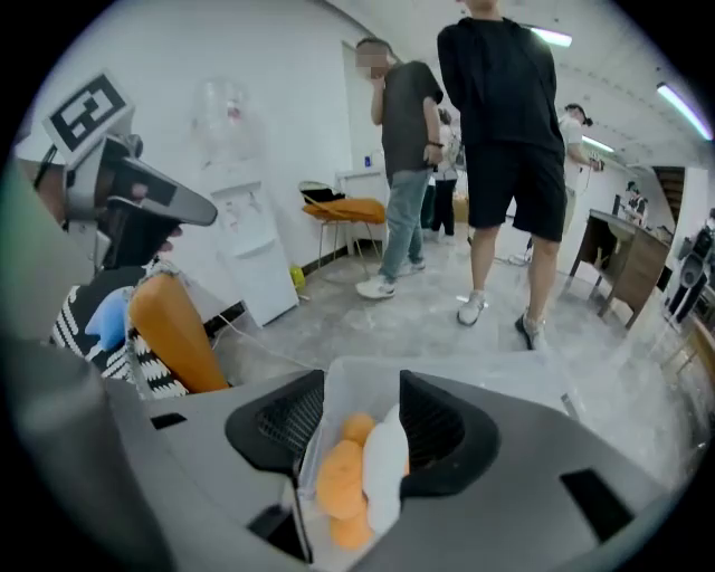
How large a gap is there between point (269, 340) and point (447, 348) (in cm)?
90.9

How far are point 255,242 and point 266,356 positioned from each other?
0.571 metres

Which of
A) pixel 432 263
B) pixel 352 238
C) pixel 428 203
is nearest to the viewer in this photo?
pixel 432 263

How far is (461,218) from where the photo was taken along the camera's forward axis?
2927mm

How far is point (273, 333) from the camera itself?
0.876 meters

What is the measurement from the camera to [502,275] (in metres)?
1.252

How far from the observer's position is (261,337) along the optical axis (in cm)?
84.8

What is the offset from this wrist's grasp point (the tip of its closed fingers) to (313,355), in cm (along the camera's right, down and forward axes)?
(-22.5, 27.1, 63.5)

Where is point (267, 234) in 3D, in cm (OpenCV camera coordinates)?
(-49.4, -27.2, 78.9)

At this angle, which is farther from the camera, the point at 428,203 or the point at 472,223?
the point at 428,203

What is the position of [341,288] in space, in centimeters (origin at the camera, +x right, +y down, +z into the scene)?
(-15.8, 1.7, 122.5)

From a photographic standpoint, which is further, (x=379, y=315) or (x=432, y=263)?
(x=432, y=263)

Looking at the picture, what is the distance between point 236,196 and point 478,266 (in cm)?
121.0

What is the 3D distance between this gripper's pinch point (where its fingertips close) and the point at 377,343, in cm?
71.5

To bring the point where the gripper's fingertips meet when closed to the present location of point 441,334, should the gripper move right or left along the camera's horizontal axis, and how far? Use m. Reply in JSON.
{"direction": "right", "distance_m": 0.402}

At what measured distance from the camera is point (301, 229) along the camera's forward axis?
1.270m

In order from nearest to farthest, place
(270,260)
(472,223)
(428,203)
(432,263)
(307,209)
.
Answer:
1. (472,223)
2. (270,260)
3. (307,209)
4. (432,263)
5. (428,203)

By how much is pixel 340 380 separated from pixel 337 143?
1.786 meters

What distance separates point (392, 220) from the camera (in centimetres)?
91.1

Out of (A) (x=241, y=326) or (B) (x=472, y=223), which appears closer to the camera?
(B) (x=472, y=223)

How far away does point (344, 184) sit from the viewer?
1410 mm

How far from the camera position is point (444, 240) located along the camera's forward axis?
6.776ft

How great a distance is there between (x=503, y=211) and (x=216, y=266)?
1.516 meters

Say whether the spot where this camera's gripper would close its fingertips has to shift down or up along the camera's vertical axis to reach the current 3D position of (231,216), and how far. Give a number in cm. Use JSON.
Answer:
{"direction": "up", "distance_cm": 37.0}

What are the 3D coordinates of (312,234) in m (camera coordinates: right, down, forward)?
(-0.432, -0.448, 1.377)

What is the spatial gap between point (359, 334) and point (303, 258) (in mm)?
860

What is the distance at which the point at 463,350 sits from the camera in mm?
695
